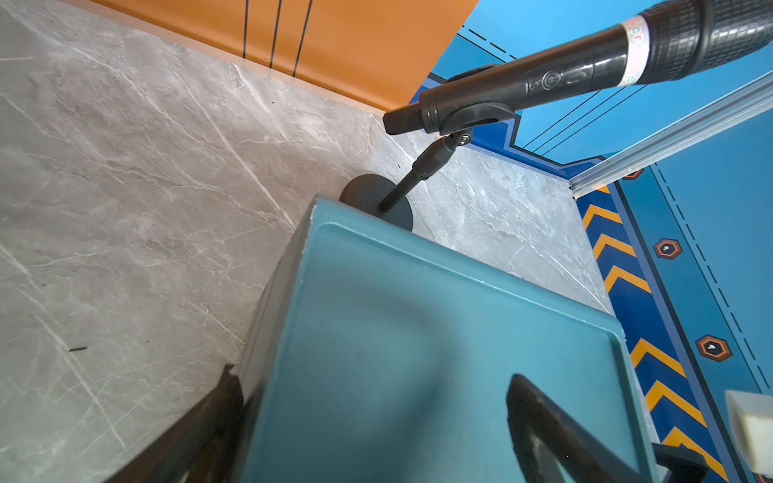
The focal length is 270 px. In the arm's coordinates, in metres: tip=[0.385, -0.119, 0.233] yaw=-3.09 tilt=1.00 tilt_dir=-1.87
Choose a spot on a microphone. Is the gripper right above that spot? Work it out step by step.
Microphone: pixel (683, 37)
Going straight down, the gripper lands at: (378, 390)
Gap right in the picture ≈ 0.146 m
Gap up in the picture ≈ 0.167 m
Picture right, in the arm's axes = (cos(yaw), sin(yaw)) = (cos(-3.09), sin(-3.09)) = (-0.999, -0.052)
Picture up, in the arm's axes = (-sin(yaw), cos(yaw)) = (0.052, -0.999)
Move = gap right × picture right + gap up × picture up = 0.146 × (-0.999, -0.052) + 0.167 × (0.052, -0.999) = (-0.137, -0.174) m
New position = tip + move = (0.385, -0.119) + (-0.137, -0.174) = (0.248, -0.293) m
Distance to move = √((-0.137)² + (-0.174)²) = 0.221 m
Lined up (within 0.02 m)? 0.221 ≥ 0.02, so no
